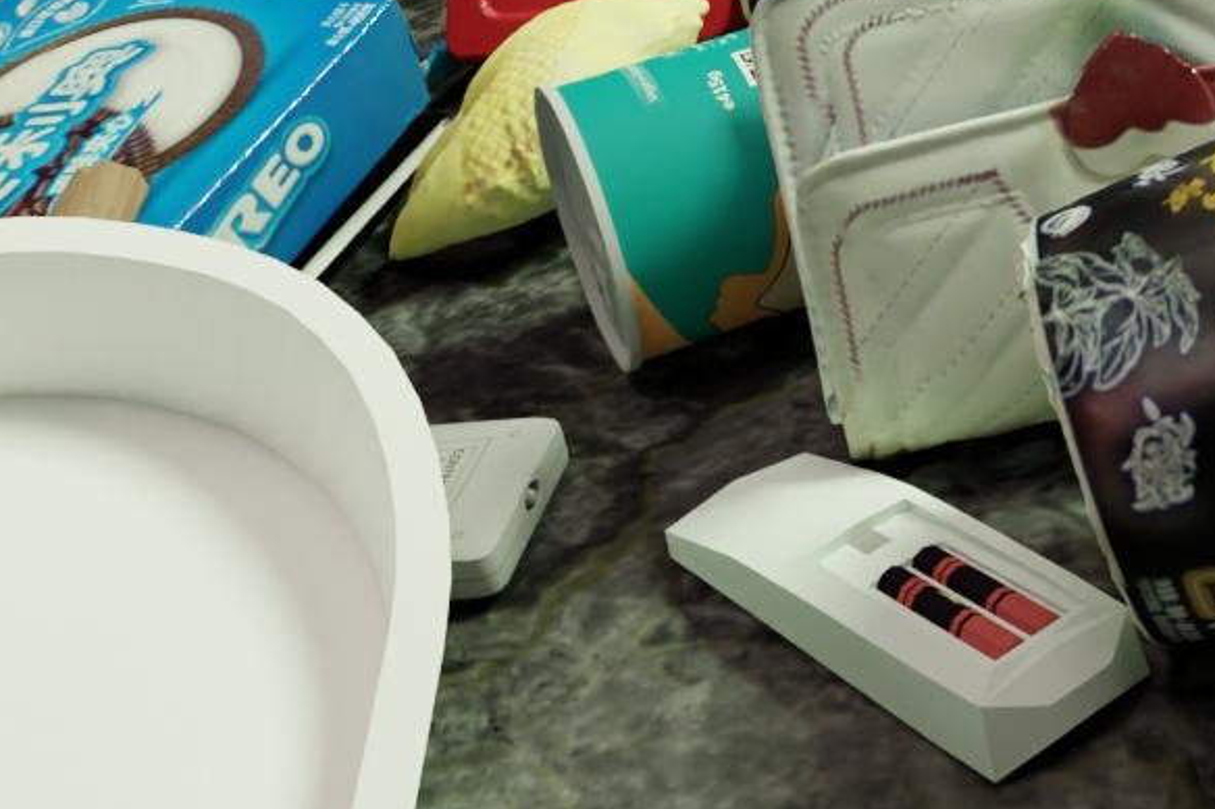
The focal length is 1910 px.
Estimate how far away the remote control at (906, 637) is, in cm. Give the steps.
Opposite edges: (745, 475), (1089, 716)
Real span across the view ≈ 10.6 cm
Span in pixels = sqrt((1089 - 745)^2 + (716 - 475)^2) = 420 px
Depth = focal length * real span / span in pixels = 1910 * 10.6 / 420 = 48.2 cm
